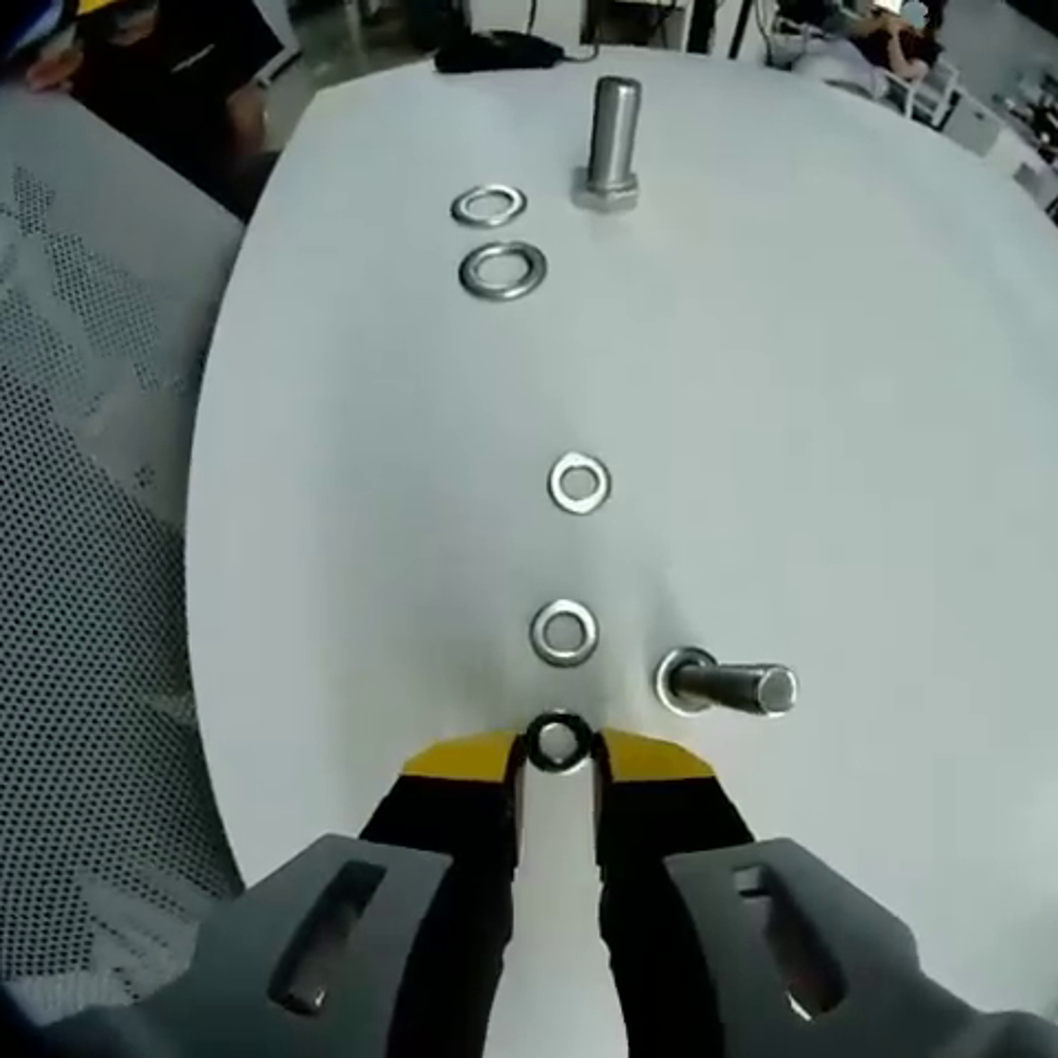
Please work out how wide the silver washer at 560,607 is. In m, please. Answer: ~0.019 meters
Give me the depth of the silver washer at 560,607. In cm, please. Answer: ~13.3 centimeters
